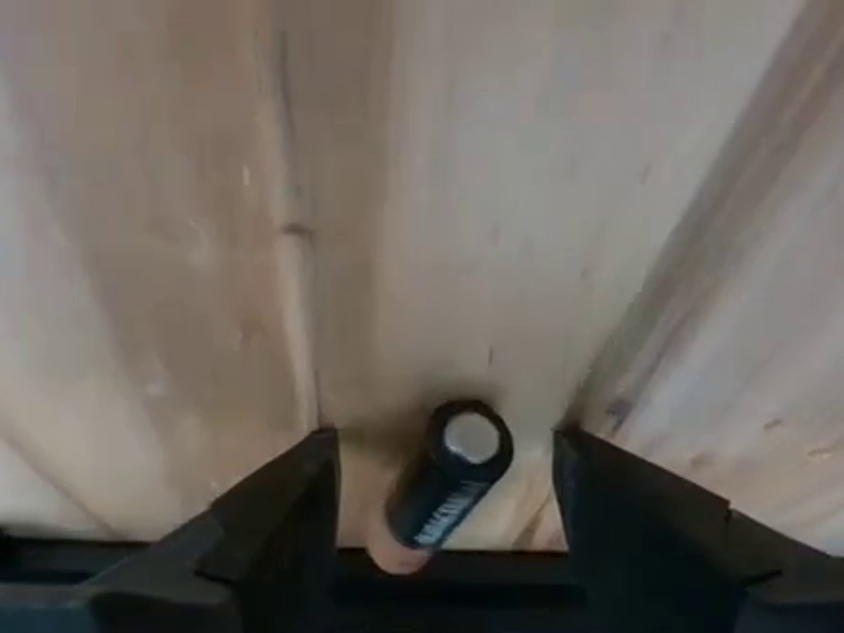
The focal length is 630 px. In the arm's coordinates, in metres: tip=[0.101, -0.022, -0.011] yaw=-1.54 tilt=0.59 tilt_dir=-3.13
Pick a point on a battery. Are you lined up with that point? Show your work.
Battery: pixel (443, 489)
Spot straight below the gripper: (457, 461)
Offset right in the picture ≈ -0.003 m
Offset up in the picture ≈ 0.004 m
Picture right, in the arm's axes = (cos(yaw), sin(yaw)) = (cos(-1.54), sin(-1.54)) = (0.031, -1.000)
Picture up, in the arm's axes = (-sin(yaw), cos(yaw)) = (1.000, 0.031)
Move = offset right × picture right + offset up × picture up = -0.003 × (0.031, -1.000) + 0.004 × (1.000, 0.031) = (0.004, 0.003) m
Target = tip + move = (0.101, -0.022) + (0.004, 0.003) = (0.105, -0.019) m
Length of the move = √(0.004² + 0.003²) = 0.005 m
Lined up (within 0.02 m)? 0.005 < 0.02, so yes
